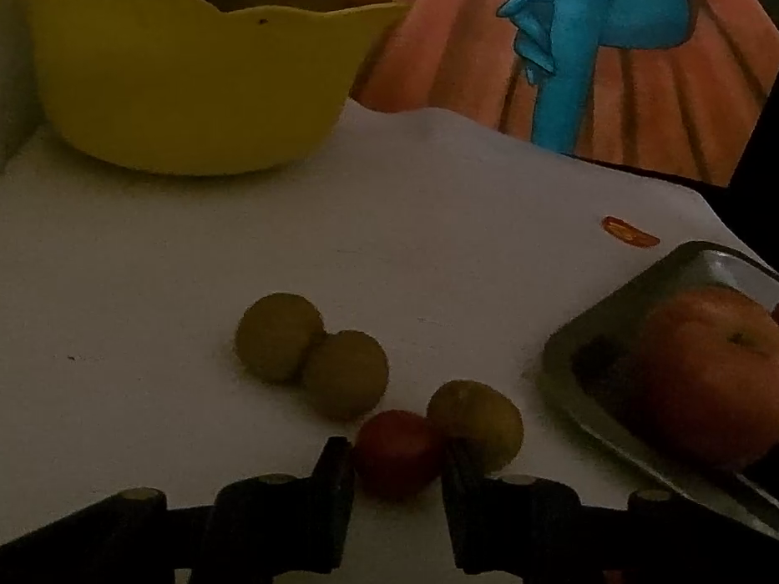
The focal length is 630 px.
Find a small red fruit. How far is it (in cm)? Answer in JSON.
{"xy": [400, 452], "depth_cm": 15.0}
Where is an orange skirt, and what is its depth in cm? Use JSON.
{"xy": [483, 38], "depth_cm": 65.8}
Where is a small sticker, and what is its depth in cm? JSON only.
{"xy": [631, 231], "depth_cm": 37.6}
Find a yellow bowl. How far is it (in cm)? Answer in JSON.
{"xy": [191, 81], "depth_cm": 23.7}
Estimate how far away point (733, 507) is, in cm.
17.4
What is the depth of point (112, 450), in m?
0.162
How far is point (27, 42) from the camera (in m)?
0.286
